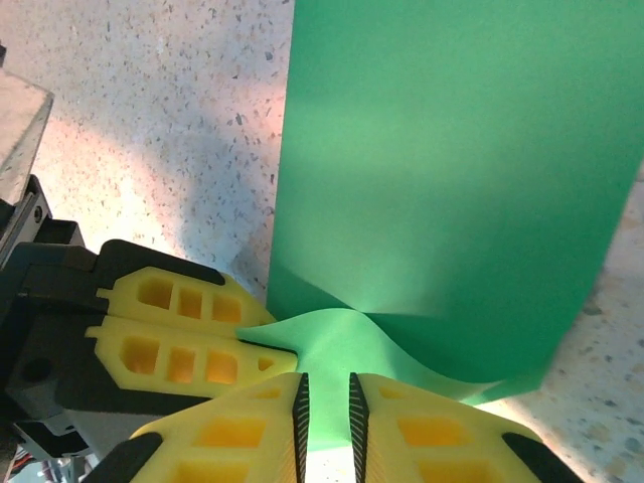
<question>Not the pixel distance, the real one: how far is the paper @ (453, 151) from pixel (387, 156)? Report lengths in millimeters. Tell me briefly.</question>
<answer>That's roughly 19 mm.</answer>
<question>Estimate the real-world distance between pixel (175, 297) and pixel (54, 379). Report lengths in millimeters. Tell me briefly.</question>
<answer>roughly 38 mm</answer>
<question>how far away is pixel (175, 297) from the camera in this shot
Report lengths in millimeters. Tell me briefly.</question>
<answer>Its depth is about 122 mm.</answer>
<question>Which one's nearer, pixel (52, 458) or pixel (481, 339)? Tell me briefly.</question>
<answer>Pixel (481, 339) is the nearer one.</answer>
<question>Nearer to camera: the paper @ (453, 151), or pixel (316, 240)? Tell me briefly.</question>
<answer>Going with the paper @ (453, 151).</answer>
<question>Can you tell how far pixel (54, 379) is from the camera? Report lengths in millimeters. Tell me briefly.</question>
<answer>It's 93 mm away.</answer>
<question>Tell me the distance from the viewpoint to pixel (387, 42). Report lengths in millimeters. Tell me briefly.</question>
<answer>It's 106 mm away.</answer>
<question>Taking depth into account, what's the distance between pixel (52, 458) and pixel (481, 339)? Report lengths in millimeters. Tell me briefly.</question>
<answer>Straight line: 138 mm.</answer>
